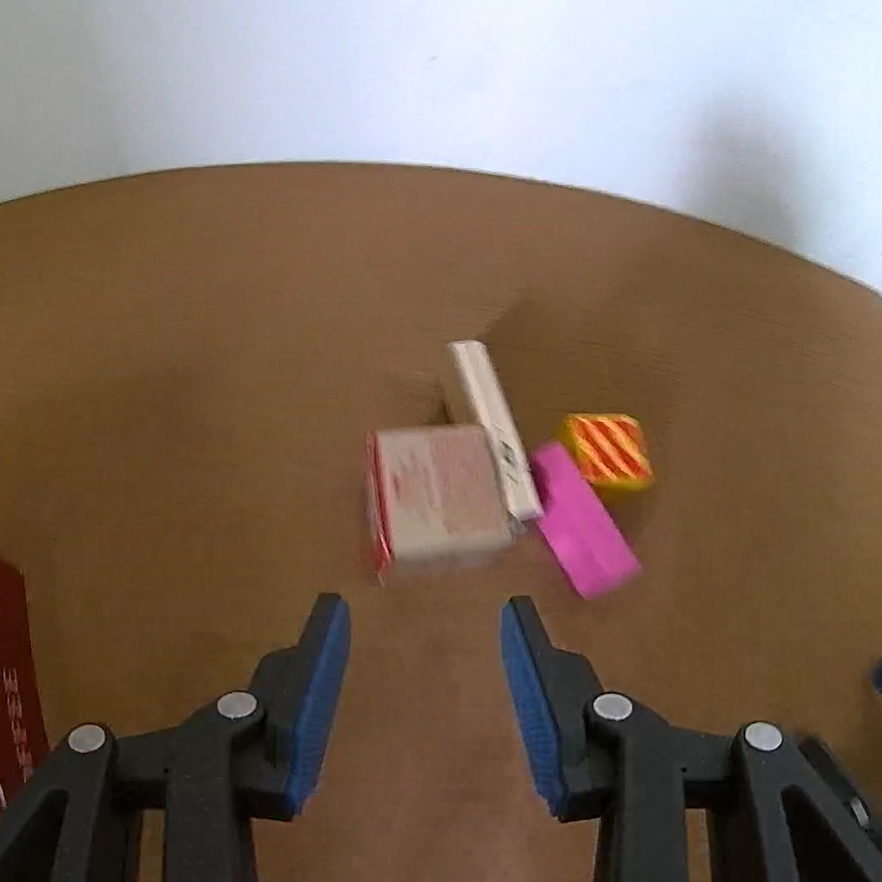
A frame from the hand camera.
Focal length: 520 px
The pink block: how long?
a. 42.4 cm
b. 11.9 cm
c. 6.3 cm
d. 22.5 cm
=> c
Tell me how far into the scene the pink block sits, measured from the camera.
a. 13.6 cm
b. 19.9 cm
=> b
